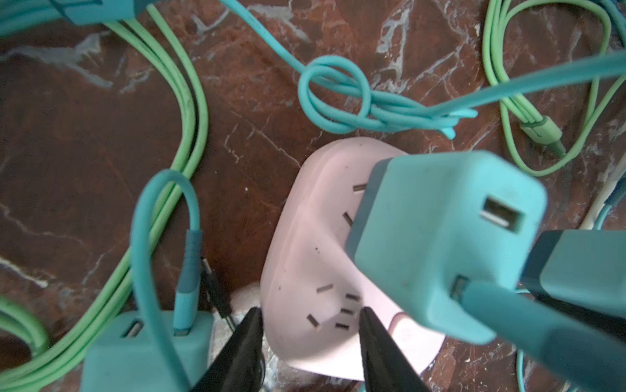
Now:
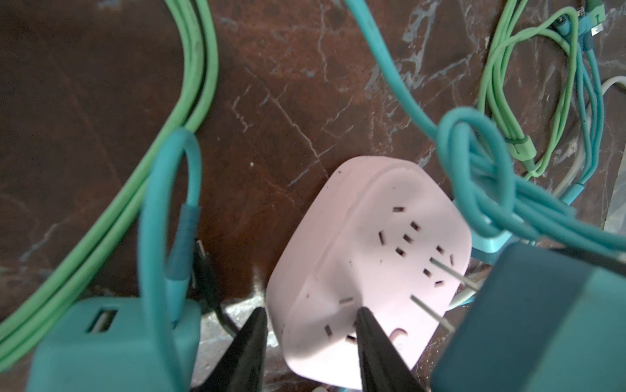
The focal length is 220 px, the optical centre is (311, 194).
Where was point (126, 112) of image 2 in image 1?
[144, 163]
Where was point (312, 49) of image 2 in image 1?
[287, 82]
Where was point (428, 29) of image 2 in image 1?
[404, 36]
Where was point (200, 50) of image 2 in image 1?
[191, 106]
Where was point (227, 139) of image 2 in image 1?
[223, 171]
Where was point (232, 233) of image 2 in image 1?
[236, 251]
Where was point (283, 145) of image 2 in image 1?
[272, 168]
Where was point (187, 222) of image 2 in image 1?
[191, 244]
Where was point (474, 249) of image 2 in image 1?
hidden
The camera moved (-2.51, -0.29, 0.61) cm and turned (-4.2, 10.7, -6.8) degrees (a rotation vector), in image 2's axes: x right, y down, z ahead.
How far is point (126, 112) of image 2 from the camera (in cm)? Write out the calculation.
Match in image 1: (144, 163)
Lens distortion: small
Without the rotation = (144, 163) rotated by (4.2, -10.7, 6.8) degrees = (71, 112)
Shift in x = 71 − 126 = -55 px
Pixels from centre = 71 − 311 = -240 px
Depth = (focal length × move right − pixels from centre × move ahead) ÷ shift = (220 × (-2.51) − (-240) × 0.61) ÷ (-55) = (-552.2 − (-146.4)) ÷ (-55) = -405.8 ÷ (-55) = 7.4 cm
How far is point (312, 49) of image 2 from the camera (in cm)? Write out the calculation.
Match in image 1: (287, 82)
Lens distortion: small, but non-square pixels can throw off triangulation
Depth ≈ 9.5 cm
